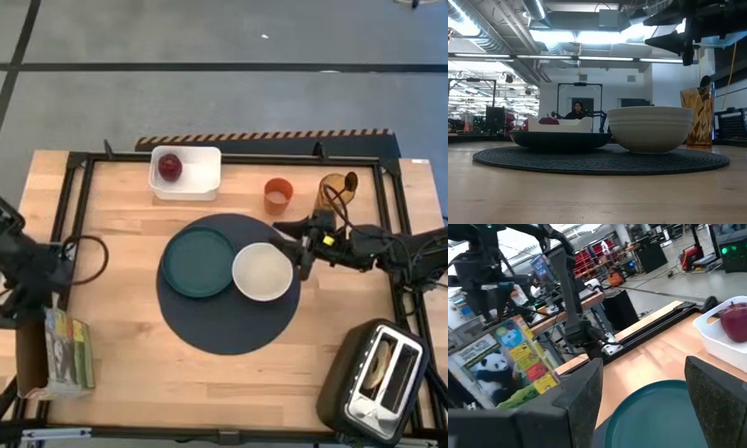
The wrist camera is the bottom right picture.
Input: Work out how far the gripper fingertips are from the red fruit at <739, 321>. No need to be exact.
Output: about 40 centimetres
